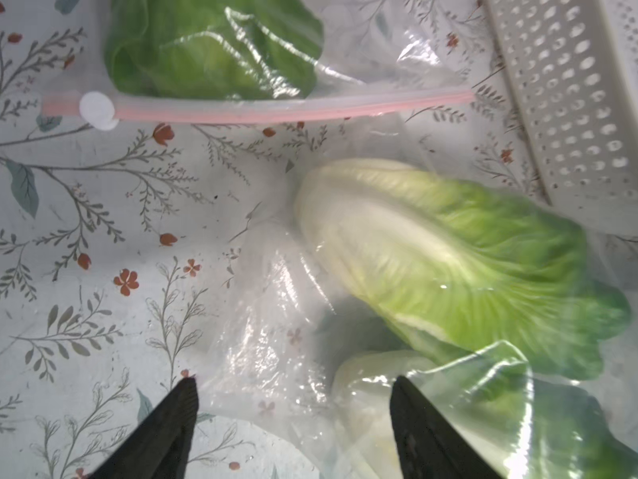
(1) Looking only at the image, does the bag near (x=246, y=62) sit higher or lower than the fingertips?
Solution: higher
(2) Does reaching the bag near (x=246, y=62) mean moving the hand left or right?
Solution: left
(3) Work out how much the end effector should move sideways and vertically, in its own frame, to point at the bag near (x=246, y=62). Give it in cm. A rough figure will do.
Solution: 2 left; 10 up
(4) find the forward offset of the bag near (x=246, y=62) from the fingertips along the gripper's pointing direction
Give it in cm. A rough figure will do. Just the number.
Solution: 10
